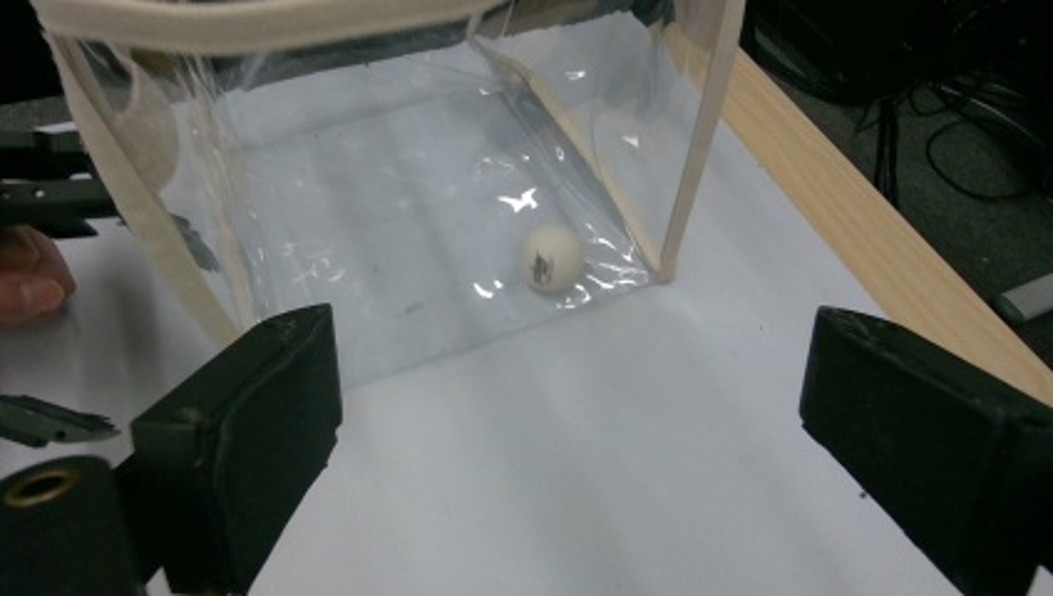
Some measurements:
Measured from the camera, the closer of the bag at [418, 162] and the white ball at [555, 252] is the white ball.
